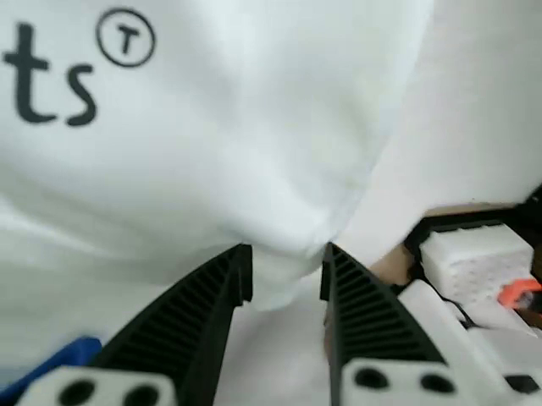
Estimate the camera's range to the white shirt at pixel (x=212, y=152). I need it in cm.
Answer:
11.5 centimeters
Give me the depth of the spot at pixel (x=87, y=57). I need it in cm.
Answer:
9.2 centimeters
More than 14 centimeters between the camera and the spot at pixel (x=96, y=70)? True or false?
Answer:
false
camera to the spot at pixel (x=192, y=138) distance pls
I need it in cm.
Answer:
11.1 centimeters
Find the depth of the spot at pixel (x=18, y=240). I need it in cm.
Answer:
11.5 centimeters
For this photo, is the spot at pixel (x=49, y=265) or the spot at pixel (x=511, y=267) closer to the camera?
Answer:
the spot at pixel (x=49, y=265)
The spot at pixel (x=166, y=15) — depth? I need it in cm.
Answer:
9.3 centimeters
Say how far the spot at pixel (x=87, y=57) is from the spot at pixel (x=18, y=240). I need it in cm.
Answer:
6.0 centimeters
